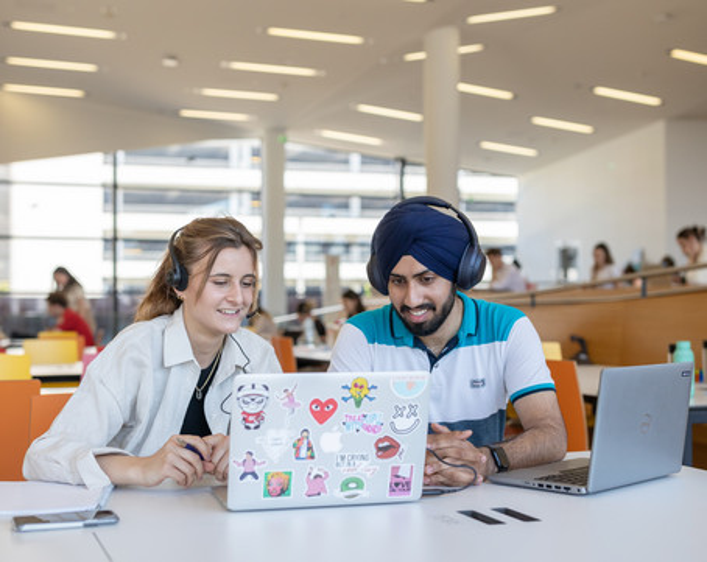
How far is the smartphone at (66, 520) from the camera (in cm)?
132.9
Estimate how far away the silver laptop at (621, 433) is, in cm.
158.3
